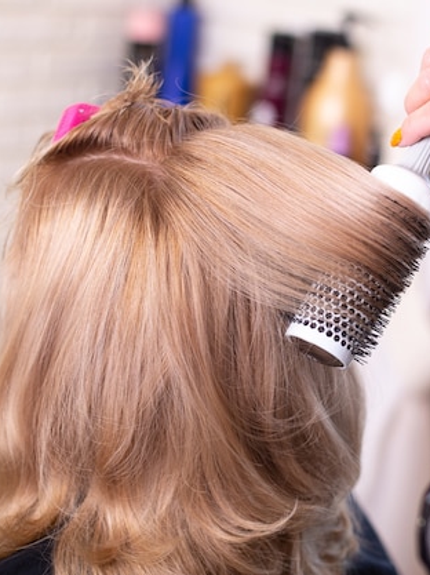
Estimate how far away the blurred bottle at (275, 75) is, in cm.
205.5
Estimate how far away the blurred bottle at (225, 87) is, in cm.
212.1
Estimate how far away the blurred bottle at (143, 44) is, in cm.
212.1
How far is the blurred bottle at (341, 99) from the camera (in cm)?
195.4
